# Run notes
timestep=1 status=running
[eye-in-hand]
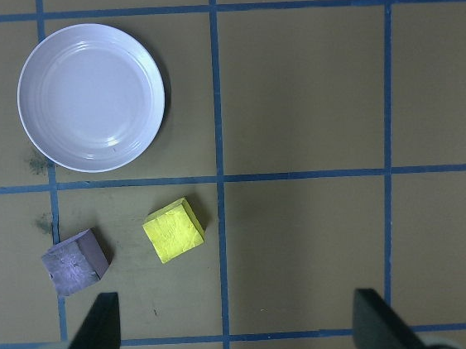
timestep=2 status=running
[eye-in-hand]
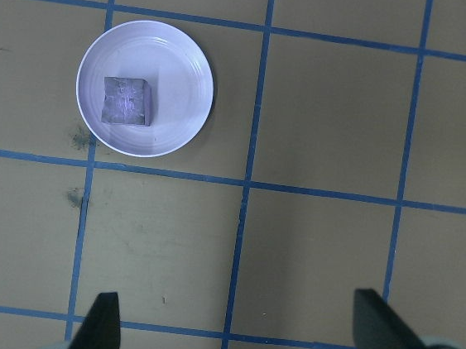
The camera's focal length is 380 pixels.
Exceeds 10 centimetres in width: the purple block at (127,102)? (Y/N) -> N
